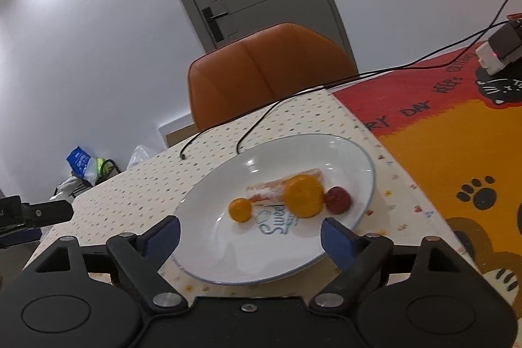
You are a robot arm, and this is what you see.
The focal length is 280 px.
**Question:** Which 3D move takes the dark red fruit at pixel [338, 201] to the white plate at pixel [217, 249], stated as camera left/right, up/down and forward/back distances? A rough figure will do.
**Answer:** 11 cm to the left / 5 cm down / 3 cm forward

**Question:** To put the small yellow fruit at pixel [240, 208] where the dark red fruit at pixel [338, 201] is, should it go right or left in the photo?
**Answer:** Right

**Question:** If the gripper fingers can only open to 4 cm, is the small yellow fruit at pixel [240, 208] narrow enough to fit between them? Reply YES or NO.
**Answer:** YES

